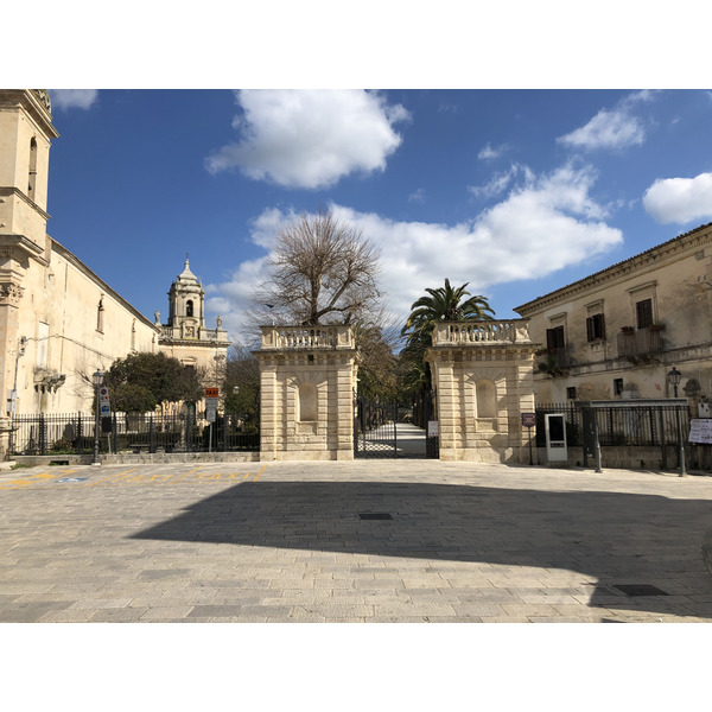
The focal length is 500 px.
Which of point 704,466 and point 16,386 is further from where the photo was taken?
point 16,386

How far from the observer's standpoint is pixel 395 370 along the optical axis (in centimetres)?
3300

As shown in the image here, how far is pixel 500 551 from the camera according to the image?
637 cm

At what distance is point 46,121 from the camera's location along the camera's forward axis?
23.9 m

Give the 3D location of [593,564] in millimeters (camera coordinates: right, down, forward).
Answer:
(2759, 2415, 5797)

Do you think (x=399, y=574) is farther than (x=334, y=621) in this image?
Yes

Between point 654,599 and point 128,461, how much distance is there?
61.5 ft

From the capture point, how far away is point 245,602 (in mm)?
4621

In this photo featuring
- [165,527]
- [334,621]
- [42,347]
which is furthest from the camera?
[42,347]

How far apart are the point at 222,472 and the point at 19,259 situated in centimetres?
1460

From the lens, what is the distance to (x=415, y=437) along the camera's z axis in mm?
33031

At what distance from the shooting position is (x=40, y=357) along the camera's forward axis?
25422 millimetres

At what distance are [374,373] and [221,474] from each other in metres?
14.7

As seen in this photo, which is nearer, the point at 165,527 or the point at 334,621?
the point at 334,621

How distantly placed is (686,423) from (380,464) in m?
11.4

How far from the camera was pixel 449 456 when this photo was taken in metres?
17.9

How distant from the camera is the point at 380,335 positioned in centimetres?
2944

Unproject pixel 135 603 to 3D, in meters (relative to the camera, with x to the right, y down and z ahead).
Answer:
(-2.03, 2.28, 4.61)

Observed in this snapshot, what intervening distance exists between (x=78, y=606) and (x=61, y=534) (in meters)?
3.56

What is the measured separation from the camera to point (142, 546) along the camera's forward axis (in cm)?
673

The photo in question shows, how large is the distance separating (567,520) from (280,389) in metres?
12.0

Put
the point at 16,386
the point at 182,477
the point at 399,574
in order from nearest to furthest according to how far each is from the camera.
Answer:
1. the point at 399,574
2. the point at 182,477
3. the point at 16,386

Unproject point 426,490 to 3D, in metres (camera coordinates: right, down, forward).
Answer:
(1.64, 3.13, 11.62)
